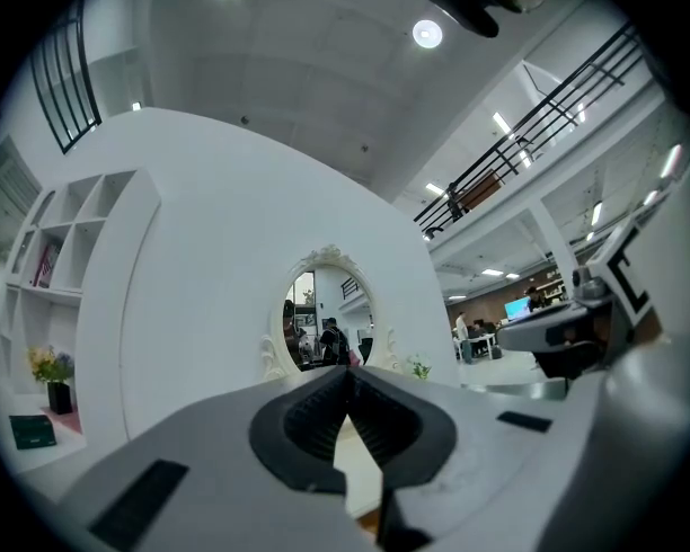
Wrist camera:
* **the surface at 318,206 distance from viewpoint (m):** 1.01
* **the surface at 330,124 camera range (m):** 3.26
* **lens-to-surface at 310,163 distance (m):** 1.18
